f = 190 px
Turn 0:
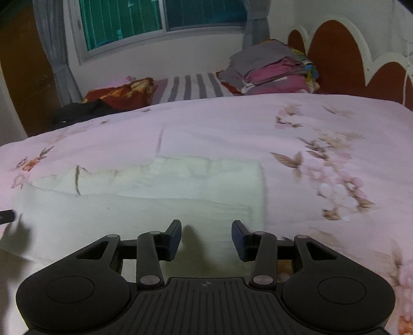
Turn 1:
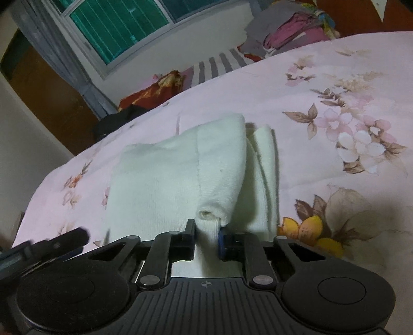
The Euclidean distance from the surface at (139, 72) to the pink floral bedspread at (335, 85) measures 6.1 feet.
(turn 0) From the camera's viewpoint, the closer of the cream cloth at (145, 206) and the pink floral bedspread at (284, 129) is the cream cloth.
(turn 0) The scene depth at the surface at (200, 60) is 5.1 feet.
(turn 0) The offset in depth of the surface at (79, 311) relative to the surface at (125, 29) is -4.1 feet.
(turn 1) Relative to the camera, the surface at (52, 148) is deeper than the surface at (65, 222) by 5.6 feet.
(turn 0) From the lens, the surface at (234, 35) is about 4.6 feet away.
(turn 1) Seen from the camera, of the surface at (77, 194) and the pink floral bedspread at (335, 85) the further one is the surface at (77, 194).
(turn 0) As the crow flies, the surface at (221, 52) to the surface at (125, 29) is 3.1 feet.
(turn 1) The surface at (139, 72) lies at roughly 5.3 feet from the camera.
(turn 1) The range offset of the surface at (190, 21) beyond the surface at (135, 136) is 2.9 feet.
